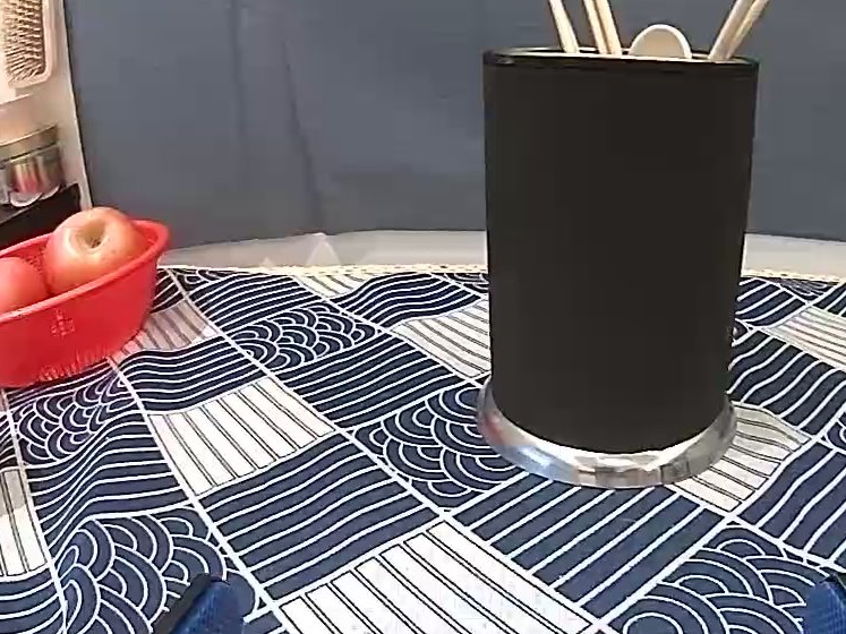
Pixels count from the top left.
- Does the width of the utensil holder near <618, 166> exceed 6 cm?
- yep
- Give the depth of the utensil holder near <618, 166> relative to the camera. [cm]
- Estimated at 22.0 cm.
